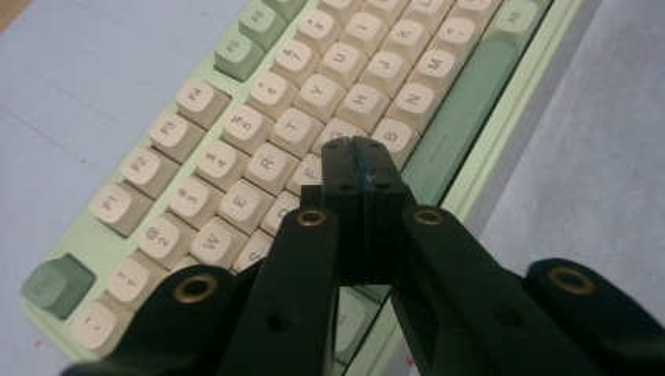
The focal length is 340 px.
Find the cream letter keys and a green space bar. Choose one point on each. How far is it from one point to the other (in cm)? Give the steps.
Cream letter keys: pixel (314, 97), depth ≈ 14.4 cm
Green space bar: pixel (463, 110), depth ≈ 13.4 cm
Offset in the image plane ≈ 6.0 cm
Depth offset = 14.4 - 13.4 = 1.0 cm
Distance = sqrt(offset in the image plane^2 + depth offset^2) = sqrt(6.0^2 + 1.0^2) = 6.1 cm
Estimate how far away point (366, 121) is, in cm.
14.0
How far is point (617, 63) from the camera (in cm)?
15.7
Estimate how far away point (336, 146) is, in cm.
11.1
